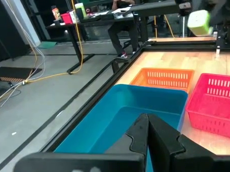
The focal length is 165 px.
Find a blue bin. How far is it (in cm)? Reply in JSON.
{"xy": [118, 119], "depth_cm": 41.1}
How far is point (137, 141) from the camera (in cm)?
6.7
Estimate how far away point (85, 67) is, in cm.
290.2
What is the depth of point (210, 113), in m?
0.376
